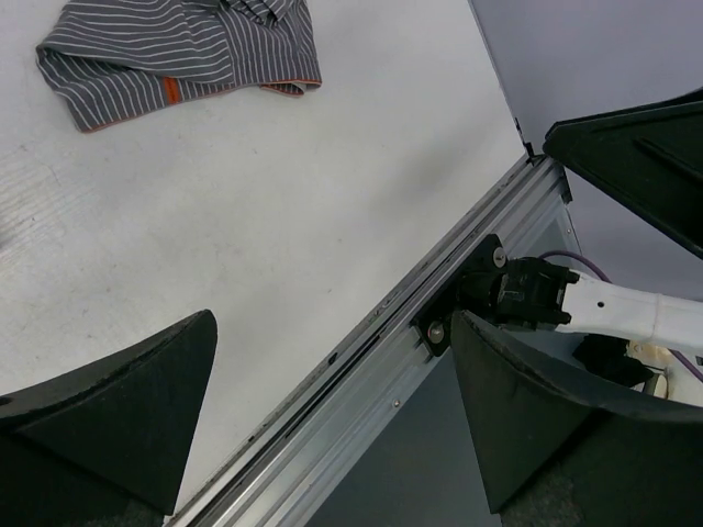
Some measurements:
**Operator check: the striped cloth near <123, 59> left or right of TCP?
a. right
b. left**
b

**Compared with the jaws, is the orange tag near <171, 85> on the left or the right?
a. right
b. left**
b

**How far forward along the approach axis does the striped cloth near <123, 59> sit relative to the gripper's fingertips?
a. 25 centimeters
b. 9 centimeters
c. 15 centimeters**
a

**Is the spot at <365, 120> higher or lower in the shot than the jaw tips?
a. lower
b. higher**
b

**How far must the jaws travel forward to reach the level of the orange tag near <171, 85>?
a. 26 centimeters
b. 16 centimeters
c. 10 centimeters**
a

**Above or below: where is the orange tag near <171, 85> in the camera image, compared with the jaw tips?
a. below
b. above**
b

